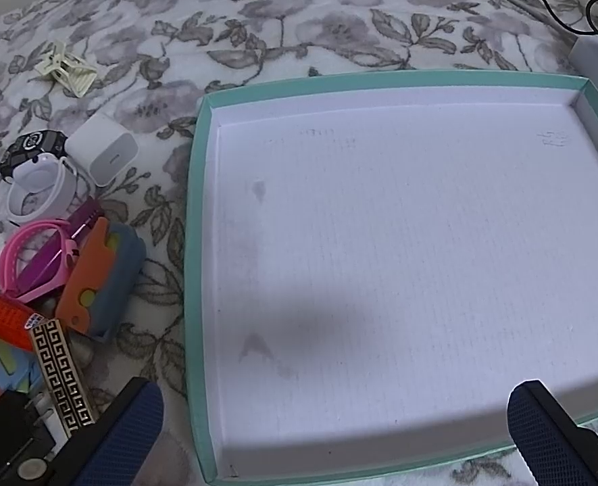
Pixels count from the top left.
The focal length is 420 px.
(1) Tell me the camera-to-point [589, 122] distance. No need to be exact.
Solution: approx. 10 inches
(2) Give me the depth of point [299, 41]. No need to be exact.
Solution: approx. 13 inches
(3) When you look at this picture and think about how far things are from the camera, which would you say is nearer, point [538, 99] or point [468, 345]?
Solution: point [468, 345]
